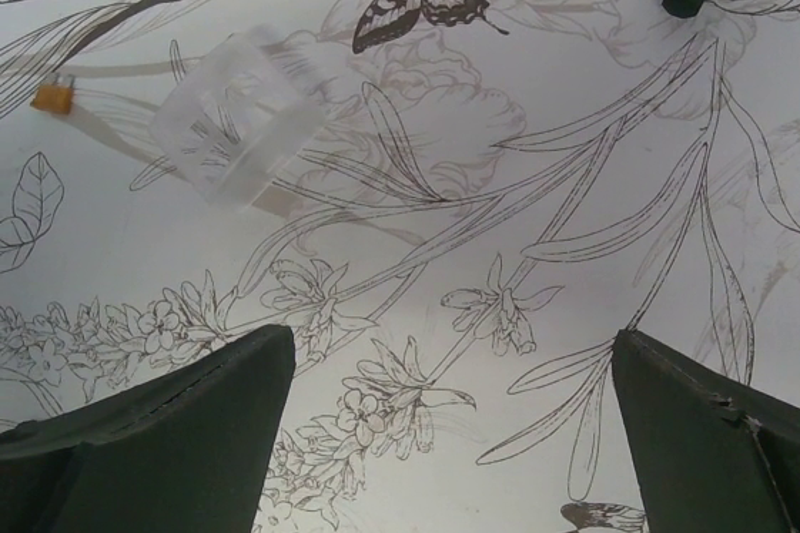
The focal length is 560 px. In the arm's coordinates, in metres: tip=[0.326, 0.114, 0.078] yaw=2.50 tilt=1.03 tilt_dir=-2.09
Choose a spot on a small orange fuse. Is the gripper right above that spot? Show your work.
Small orange fuse: pixel (54, 91)
Spot straight below the gripper: (482, 345)
Gap right in the picture ~ -0.207 m
Gap up in the picture ~ 0.122 m
Picture right, in the arm's axes = (cos(yaw), sin(yaw)) = (cos(2.50), sin(2.50)) = (-0.801, 0.598)
Picture up, in the arm's axes = (-sin(yaw), cos(yaw)) = (-0.598, -0.801)
Move = gap right * picture right + gap up * picture up = -0.207 * (-0.801, 0.598) + 0.122 * (-0.598, -0.801) = (0.093, -0.222) m
Target = tip + move = (0.326, 0.114) + (0.093, -0.222) = (0.419, -0.108) m
Distance to move = sqrt(0.093**2 + (-0.222)**2) = 0.241 m
Lined up (within 0.02 m)? 0.241 >= 0.02, so no
